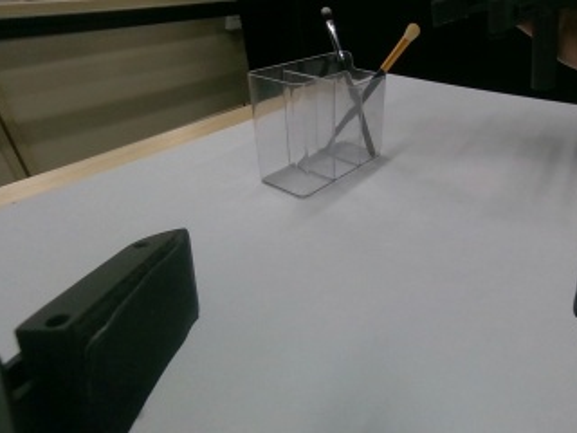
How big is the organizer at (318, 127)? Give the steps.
Real span ≈ 12.5 cm
Edges: (313, 59), (328, 183)
Span in pixels = √((328 − 313)² + (183 − 59)²) = 125 px
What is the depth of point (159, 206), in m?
0.33
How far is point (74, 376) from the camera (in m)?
0.05
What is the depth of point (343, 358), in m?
0.21
